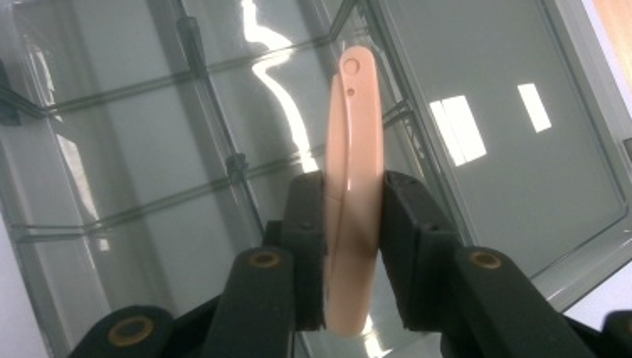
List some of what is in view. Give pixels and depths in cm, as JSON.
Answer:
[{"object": "pink strip", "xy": [350, 194], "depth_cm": 8.6}]

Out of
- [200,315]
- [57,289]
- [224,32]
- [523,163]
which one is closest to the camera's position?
[200,315]

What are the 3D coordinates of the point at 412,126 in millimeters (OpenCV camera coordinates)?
(38, -20, 143)

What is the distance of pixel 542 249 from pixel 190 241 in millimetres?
164

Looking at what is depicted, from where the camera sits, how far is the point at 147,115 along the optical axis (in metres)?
0.150

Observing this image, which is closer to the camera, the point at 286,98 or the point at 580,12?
the point at 286,98

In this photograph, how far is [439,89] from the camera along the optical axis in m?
0.178

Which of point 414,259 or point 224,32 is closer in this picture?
point 414,259

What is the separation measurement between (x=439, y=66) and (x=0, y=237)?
0.198 meters

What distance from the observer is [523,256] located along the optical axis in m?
0.176

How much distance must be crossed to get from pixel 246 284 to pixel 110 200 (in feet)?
0.353

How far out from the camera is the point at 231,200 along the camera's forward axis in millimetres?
152

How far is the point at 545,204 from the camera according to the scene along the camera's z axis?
0.598 ft

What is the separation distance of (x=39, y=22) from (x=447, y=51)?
0.180m

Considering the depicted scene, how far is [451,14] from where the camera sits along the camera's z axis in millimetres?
184

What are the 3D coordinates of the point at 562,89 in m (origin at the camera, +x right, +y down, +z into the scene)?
(0.133, -0.048, 0.194)

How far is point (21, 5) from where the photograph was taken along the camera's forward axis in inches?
5.67

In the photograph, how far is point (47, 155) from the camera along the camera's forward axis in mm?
140
